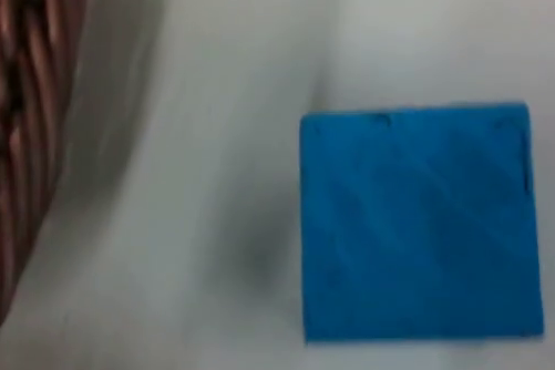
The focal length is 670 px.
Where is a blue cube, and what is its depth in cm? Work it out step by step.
Location: (417, 203)
Opposite edges: (301, 229), (535, 220)
Size in pixels = √((535 - 301)² + (229 - 220)²) = 234 px
Actual size ≈ 4.7 cm
Distance from the camera = focal length · actual size / size in pixels = 670 · 4.7 / 234 = 13.5 cm
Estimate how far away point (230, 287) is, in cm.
19.1
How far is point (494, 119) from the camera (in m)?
0.143
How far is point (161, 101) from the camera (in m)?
0.199
